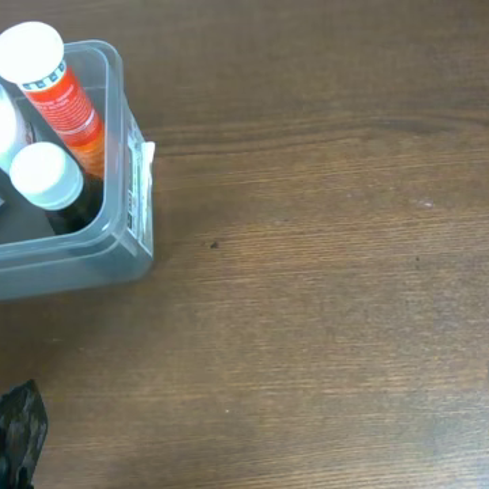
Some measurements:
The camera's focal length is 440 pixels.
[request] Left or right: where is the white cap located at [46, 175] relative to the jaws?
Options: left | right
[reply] left
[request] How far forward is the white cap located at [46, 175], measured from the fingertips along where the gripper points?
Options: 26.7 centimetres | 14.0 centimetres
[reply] 14.0 centimetres
